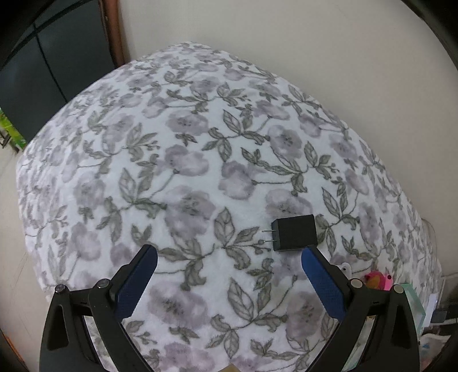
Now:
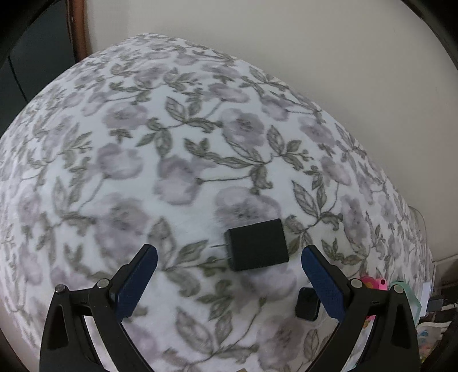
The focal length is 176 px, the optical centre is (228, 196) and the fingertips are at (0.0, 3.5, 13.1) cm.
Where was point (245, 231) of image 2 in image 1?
[288, 221]
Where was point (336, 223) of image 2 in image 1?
[354, 224]
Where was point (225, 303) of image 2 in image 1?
[268, 277]
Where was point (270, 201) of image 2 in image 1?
[305, 202]
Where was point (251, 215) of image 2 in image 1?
[291, 211]
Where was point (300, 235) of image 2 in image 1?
[326, 230]
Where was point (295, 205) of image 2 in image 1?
[323, 206]
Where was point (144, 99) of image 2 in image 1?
[203, 109]
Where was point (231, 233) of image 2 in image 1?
[277, 222]
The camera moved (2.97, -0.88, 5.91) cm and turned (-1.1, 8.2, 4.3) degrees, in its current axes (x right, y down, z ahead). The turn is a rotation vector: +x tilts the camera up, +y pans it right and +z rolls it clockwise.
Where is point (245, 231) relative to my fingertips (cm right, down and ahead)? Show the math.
In image 1: (288, 221)
Lens distortion: small
Without the rotation = (288, 221) rotated by (1.1, -8.2, -4.3) degrees = (262, 213)
Disparity in y = 213 − 231 = -18 px
Pixels from centre = 213 − 196 = 17 px
Depth = (focal length × move down − pixels from centre × move ahead) / disparity = (176 × (-0.88) − 17 × 5.91) / (-18) = (-154.88 − 100.47) / (-18) = -255.35 / (-18) = 14.2 cm
Right of the camera = (x − centre x) × depth / focal length = (245 − 228) × 14.2 / 176 = 1.4 cm
Down from the camera = (y − centre y) × depth / focal length = (231 − 196) × 14.2 / 176 = 2.8 cm
From the fingertips = (right, down, depth) − fingertips = (1.4, 2.8, 14.2) − (0.0, 3.5, 13.1) = (1.4, -0.7, 1.1) cm
Would the fingertips close on that exact spot? maybe
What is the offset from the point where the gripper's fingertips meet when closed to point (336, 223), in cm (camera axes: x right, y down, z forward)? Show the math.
In image 1: (354, 224)
Lens distortion: too large to triangulate
Estimated depth ≈ 20.2 cm
Right of the camera ≈ 14.5 cm
Down from the camera ≈ 3.6 cm
From the fingertips = (right, down, depth) − fingertips = (14.5, 3.6, 20.2) − (0.0, 3.5, 13.1) = (14.5, 0.1, 7.1) cm
Would the fingertips close on that exact spot? no
